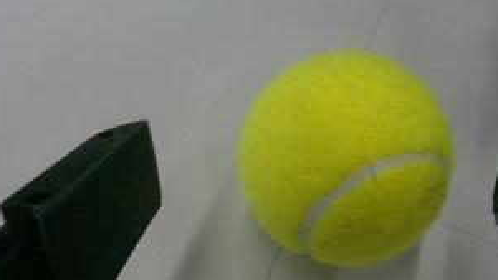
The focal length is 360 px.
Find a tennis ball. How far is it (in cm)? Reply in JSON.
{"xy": [346, 148], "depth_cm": 8.4}
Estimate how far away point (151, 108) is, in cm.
15.2
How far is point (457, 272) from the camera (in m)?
0.14
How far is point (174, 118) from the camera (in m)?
0.15
